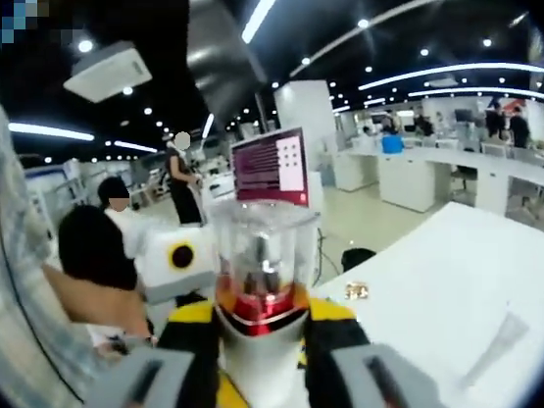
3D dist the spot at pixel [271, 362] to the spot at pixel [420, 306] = 47.3cm
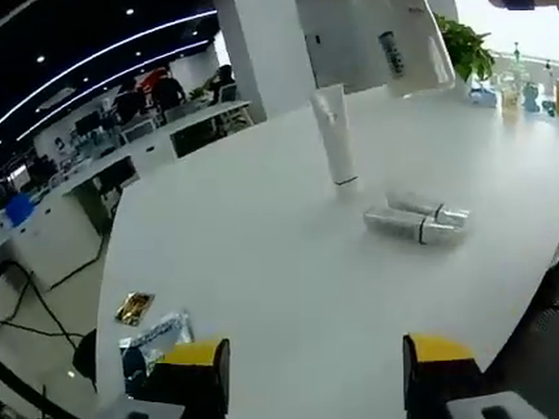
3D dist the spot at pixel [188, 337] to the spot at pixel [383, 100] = 109.4cm
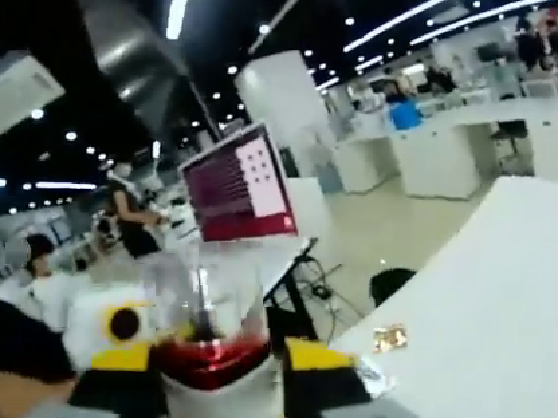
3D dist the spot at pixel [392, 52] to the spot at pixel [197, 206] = 618.7cm
